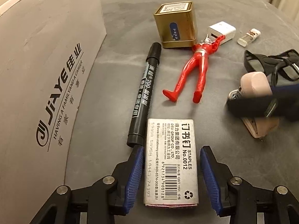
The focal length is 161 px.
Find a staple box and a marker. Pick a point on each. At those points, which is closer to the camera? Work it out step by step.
Staple box: at (171, 162), depth: about 11.1 cm
Marker: at (144, 92), depth: about 15.2 cm
Compare the depths: 11.1 < 15.2
Answer: staple box
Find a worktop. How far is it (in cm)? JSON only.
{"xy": [224, 3], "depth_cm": 35.9}
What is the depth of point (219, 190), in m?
0.072
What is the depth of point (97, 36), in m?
0.189
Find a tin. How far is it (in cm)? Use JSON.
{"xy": [176, 24], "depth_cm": 17.6}
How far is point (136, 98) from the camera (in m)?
0.150
